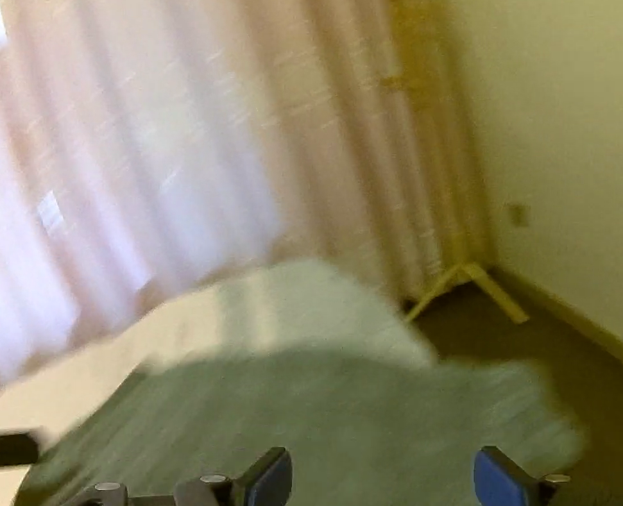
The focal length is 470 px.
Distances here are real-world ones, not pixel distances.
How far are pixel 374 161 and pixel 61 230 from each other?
0.86 meters

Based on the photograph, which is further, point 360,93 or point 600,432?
point 360,93

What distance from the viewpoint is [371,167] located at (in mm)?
1329

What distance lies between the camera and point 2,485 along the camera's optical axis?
636 millimetres

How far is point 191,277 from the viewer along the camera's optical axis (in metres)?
1.28

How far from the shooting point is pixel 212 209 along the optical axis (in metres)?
1.27

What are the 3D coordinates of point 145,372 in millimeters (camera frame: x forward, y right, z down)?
(308, -115, 77)

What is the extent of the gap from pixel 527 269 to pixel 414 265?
0.34 meters

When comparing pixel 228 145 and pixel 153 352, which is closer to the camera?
pixel 153 352

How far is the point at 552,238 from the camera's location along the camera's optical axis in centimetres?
119.1

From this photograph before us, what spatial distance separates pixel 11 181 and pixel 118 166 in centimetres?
35.1

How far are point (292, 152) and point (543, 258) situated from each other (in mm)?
753

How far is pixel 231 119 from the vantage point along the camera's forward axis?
1.24 metres

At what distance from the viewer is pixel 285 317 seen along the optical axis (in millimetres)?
759

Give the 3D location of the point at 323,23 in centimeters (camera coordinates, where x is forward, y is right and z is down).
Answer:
(121.9, 1.7, -63.6)

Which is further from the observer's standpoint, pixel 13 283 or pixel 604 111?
pixel 13 283

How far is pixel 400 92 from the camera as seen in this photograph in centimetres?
128.0

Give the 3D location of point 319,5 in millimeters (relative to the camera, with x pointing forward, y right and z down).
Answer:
(1207, 2, -690)

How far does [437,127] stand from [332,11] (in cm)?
44.2

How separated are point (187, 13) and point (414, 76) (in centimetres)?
64.2

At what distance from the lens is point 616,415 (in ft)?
3.16
